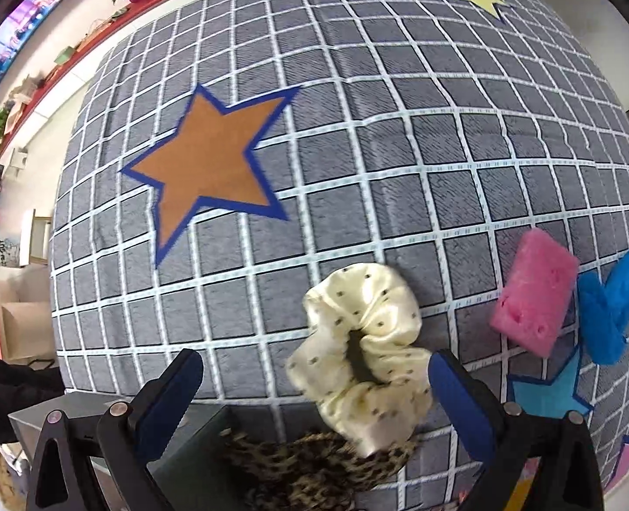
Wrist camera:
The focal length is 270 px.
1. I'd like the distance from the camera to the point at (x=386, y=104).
Roughly 16.7 centimetres.
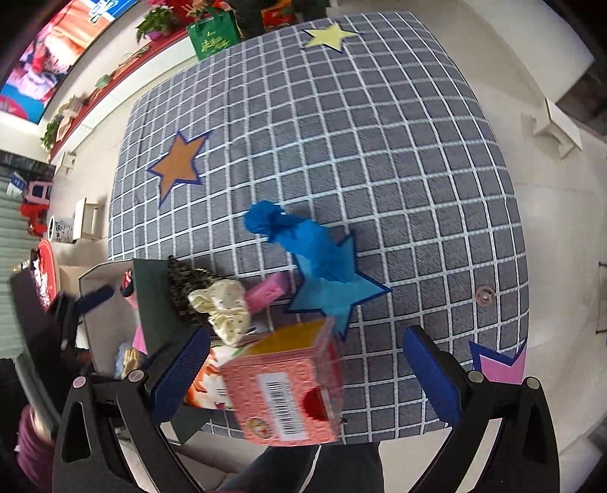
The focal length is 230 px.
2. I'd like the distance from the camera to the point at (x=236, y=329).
Roughly 23.6 centimetres.
